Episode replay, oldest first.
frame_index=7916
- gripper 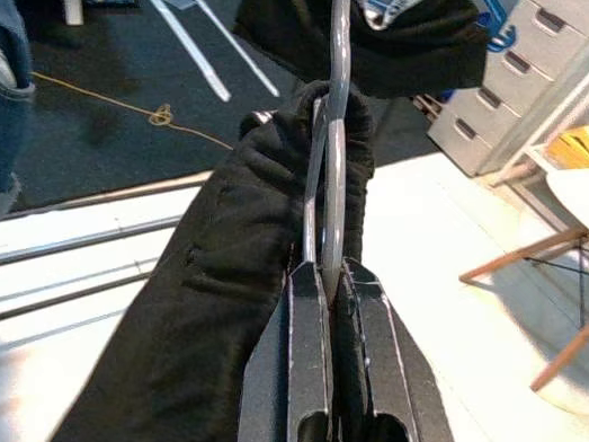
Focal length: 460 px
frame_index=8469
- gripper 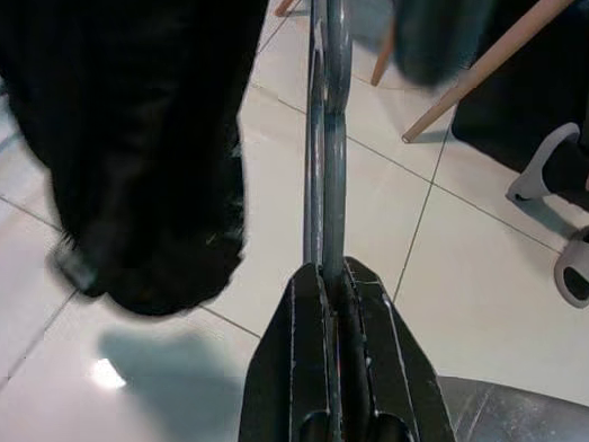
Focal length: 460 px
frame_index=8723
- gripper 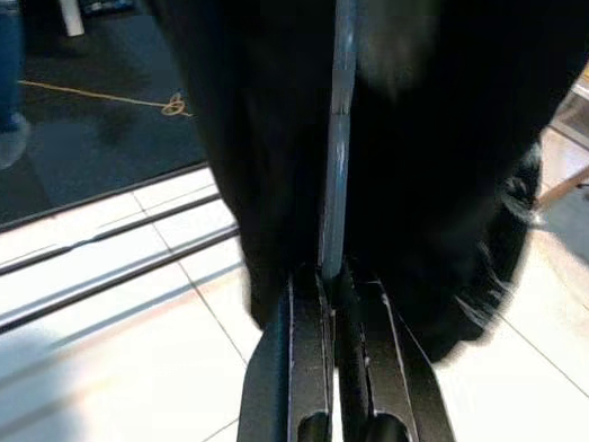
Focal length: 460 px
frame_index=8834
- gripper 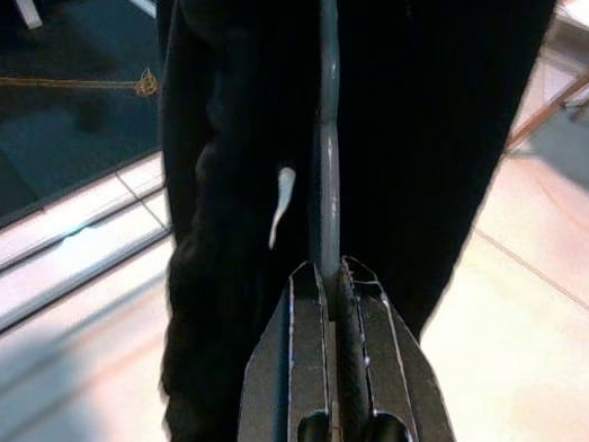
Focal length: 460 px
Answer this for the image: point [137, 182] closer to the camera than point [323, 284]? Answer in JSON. {"value": false}
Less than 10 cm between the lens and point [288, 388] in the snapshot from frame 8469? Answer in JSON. {"value": true}
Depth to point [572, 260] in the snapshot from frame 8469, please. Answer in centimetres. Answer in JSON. {"value_cm": 115.5}
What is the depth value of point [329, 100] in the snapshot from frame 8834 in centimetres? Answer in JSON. {"value_cm": 10.0}
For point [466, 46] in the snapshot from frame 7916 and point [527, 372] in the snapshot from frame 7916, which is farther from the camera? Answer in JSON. {"value": "point [527, 372] in the snapshot from frame 7916"}
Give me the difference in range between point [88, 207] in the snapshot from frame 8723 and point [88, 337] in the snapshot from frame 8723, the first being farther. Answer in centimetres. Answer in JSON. {"value_cm": 18.0}
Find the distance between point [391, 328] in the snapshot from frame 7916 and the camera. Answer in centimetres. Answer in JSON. {"value_cm": 7.8}
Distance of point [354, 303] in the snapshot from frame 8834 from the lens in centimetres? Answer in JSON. {"value_cm": 8.4}
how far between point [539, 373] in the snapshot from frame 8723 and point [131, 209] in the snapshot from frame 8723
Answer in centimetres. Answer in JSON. {"value_cm": 102.3}
